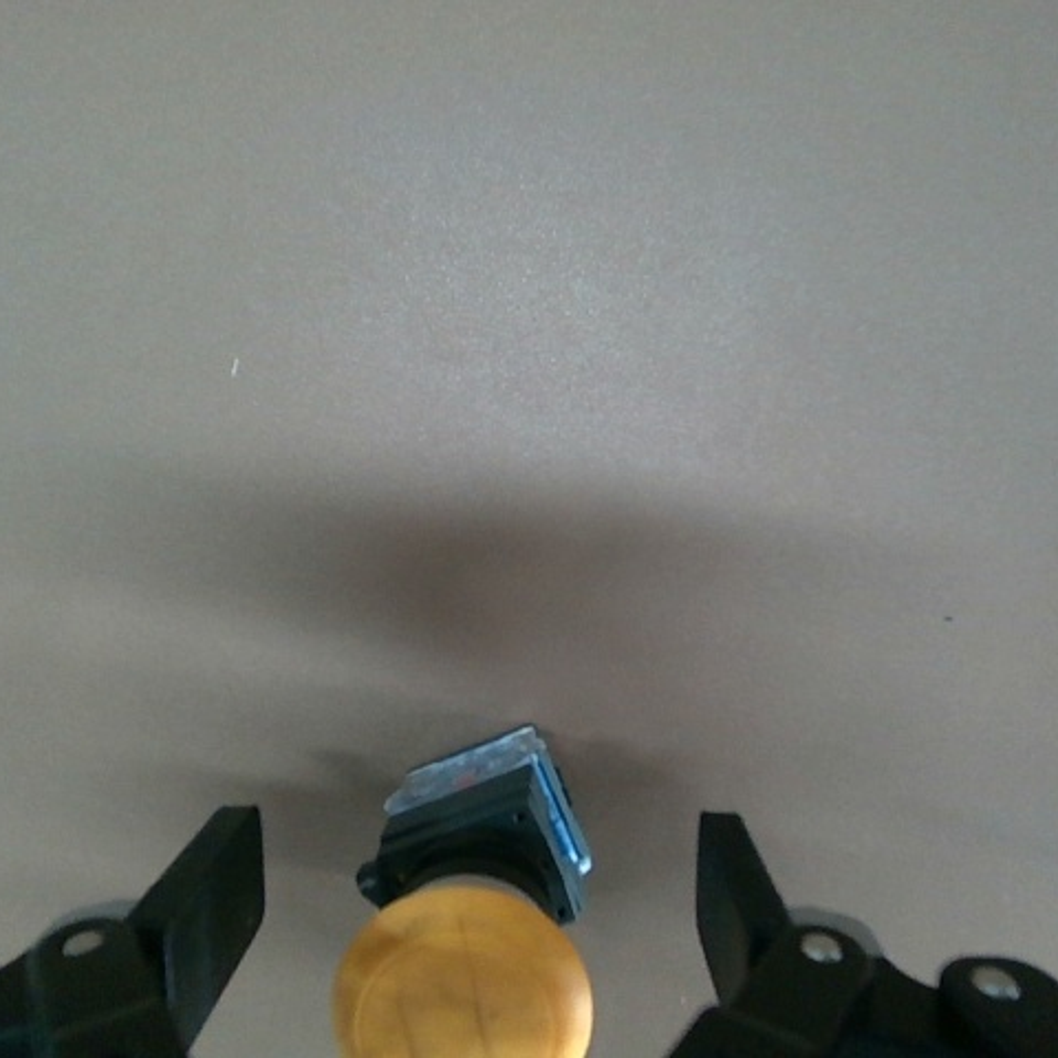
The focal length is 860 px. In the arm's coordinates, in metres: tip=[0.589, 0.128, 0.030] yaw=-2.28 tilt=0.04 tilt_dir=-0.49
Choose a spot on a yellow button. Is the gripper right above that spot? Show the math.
Yellow button: at (466, 970)
Where the gripper would land: (487, 842)
Offset right in the image ≈ 0.000 m
Offset up in the image ≈ 0.003 m
Image right, in the arm's axes = (cos(yaw), sin(yaw)) = (cos(-2.28), sin(-2.28)) = (-0.651, -0.759)
Image up, in the arm's axes = (-sin(yaw), cos(yaw)) = (0.759, -0.651)
Move = offset right × image right + offset up × image up = 0.000 × (-0.651, -0.759) + 0.003 × (0.759, -0.651) = (0.002, -0.002) m
Goal = tip + move = (0.589, 0.128) + (0.002, -0.002) = (0.591, 0.126) m
Length of the move = √(0.002² + (-0.002)²) = 0.003 m
Lined up (within 0.02 m)? 0.003 < 0.02, so yes
